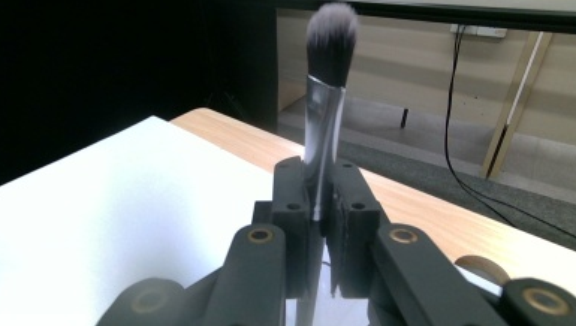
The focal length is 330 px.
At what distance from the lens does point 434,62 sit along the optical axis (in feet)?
4.115

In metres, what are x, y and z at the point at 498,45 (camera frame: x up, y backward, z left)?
(0.401, -1.107, -0.720)

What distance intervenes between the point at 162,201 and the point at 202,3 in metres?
0.803

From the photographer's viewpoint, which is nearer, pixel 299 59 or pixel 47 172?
pixel 47 172

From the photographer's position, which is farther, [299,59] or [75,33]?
[299,59]

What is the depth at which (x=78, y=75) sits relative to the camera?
793 mm

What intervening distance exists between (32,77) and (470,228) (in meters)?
0.893

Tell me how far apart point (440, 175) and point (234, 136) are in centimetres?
118.2

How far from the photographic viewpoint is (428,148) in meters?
1.608

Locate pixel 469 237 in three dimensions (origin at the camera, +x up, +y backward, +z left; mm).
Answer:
(-80, -349, -195)

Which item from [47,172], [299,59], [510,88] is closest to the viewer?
[47,172]

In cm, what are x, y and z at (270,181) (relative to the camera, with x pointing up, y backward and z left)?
(-2.4, -41.3, 2.3)

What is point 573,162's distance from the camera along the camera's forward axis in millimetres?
1436

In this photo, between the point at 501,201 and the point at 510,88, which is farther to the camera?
the point at 501,201

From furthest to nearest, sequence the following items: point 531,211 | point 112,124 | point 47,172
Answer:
point 531,211 > point 112,124 > point 47,172

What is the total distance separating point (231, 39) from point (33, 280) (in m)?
0.960

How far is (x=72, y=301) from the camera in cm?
29.2

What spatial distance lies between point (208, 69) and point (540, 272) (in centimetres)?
105.4

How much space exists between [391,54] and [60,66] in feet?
3.753

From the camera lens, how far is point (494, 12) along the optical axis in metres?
0.756

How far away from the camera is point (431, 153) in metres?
1.578

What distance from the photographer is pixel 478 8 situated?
77.6cm

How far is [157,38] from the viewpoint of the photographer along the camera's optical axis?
37.13 inches
